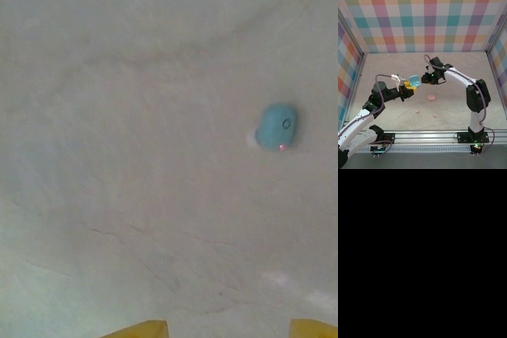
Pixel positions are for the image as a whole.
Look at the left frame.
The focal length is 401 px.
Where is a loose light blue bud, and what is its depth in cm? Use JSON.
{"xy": [279, 127], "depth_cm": 17.8}
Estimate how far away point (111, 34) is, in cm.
24.6
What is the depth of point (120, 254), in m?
0.280
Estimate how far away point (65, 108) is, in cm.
28.7
